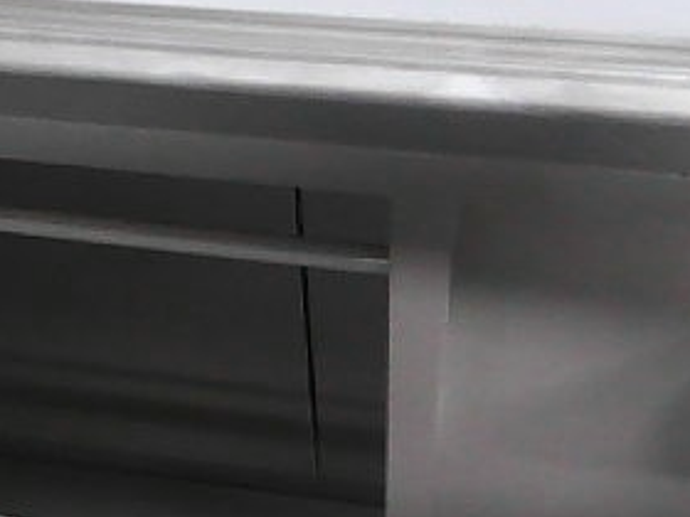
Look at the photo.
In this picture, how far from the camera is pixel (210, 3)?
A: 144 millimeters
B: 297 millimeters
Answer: B
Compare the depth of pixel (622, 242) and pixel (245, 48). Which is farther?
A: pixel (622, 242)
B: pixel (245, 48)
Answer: A
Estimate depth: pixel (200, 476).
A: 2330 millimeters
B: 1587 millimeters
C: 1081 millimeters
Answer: C
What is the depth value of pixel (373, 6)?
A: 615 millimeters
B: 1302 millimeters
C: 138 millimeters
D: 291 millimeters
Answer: D
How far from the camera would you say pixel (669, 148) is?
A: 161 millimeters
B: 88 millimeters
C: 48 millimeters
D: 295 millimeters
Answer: D
